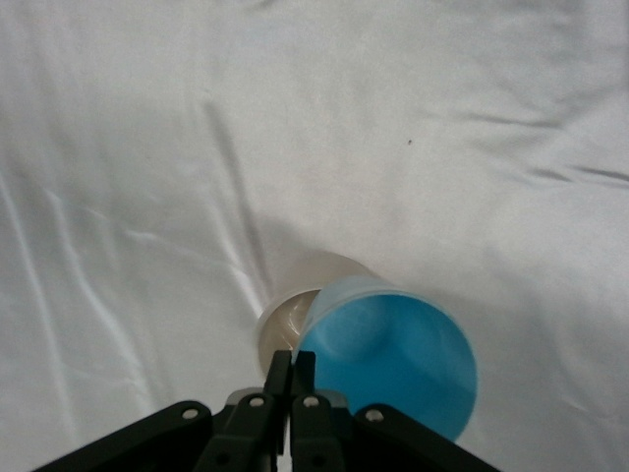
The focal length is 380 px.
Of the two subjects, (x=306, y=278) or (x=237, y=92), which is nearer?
(x=237, y=92)

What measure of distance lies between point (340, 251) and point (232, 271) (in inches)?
3.62

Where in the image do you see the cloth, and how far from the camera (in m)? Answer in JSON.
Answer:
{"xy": [147, 147], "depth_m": 0.299}

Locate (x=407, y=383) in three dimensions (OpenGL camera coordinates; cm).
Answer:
(4.8, -7.6, -20.2)

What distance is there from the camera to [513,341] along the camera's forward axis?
323 millimetres

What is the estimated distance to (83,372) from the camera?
0.347 metres

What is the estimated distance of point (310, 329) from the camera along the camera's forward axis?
16.1cm

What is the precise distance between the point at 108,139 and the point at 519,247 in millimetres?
338

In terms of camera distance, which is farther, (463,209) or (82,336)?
(82,336)

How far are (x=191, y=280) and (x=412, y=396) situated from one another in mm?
207

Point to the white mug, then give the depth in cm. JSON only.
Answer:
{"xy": [291, 307], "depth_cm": 31.9}

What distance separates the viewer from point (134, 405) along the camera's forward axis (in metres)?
0.353

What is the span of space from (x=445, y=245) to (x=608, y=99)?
15.7 centimetres

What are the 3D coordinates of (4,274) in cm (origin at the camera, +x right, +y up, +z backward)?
(-27.2, -3.0, -32.8)

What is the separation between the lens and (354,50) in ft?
0.910

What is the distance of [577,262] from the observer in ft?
1.003

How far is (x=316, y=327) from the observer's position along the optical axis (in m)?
0.232

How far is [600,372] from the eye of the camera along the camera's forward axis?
0.326 m

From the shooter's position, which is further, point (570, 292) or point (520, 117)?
point (570, 292)
